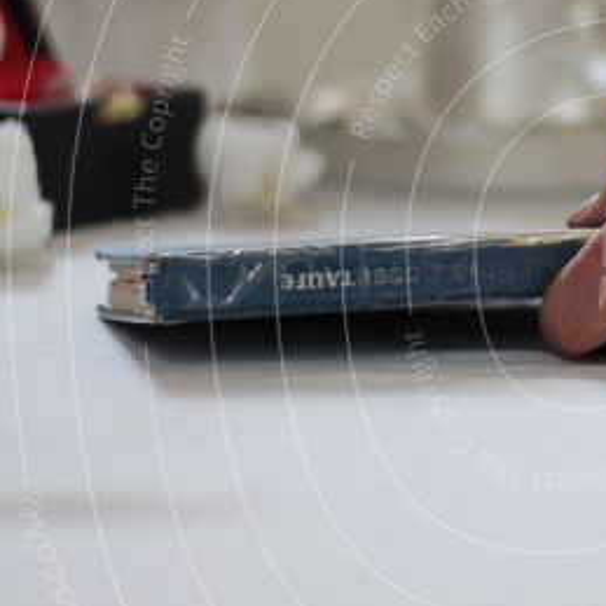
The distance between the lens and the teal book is 86.8 centimeters.
